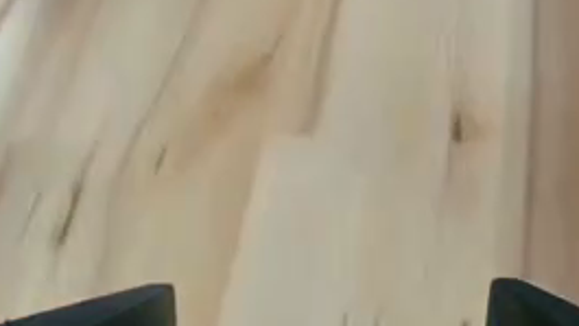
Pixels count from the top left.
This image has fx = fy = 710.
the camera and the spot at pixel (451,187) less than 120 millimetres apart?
No.
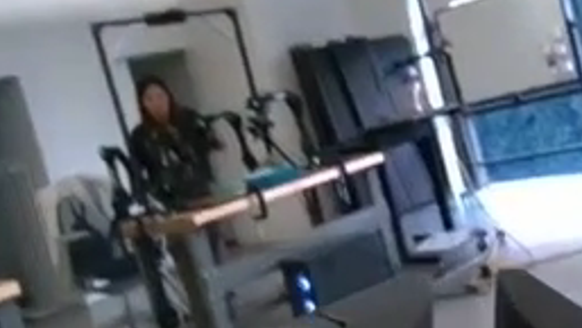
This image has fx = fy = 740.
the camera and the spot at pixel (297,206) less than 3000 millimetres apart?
No.
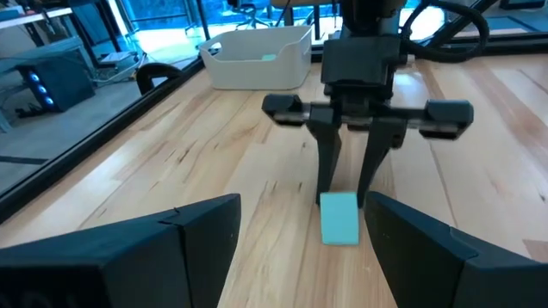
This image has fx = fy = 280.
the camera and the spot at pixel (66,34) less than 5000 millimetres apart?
Yes.
